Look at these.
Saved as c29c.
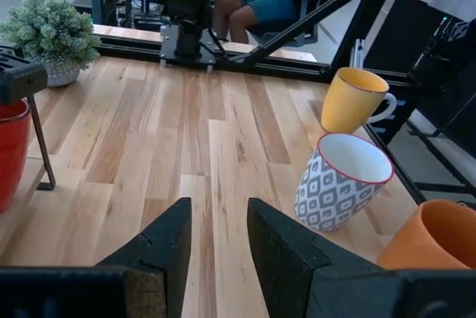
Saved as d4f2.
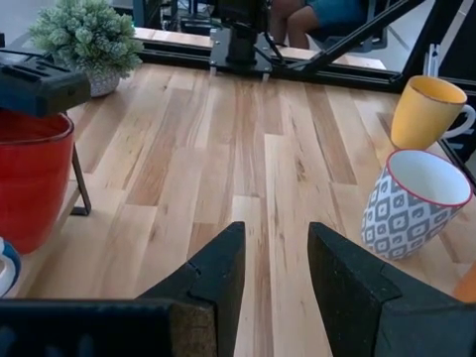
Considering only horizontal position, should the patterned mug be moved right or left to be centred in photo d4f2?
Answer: left
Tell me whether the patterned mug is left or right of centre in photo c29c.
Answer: right
